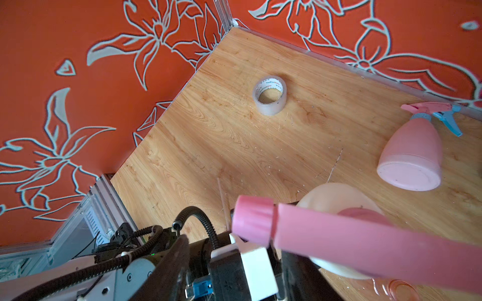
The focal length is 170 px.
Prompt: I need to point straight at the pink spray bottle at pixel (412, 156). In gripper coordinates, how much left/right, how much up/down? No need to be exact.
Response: The gripper should go 12 inches to the right and 2 inches down.

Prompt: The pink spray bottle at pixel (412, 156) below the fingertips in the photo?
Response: No.

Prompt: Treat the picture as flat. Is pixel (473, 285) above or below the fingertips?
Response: Pixel (473, 285) appears below the fingertips in the picture.

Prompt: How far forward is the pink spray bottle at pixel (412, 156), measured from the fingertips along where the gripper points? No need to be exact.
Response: The pink spray bottle at pixel (412, 156): 8 inches.

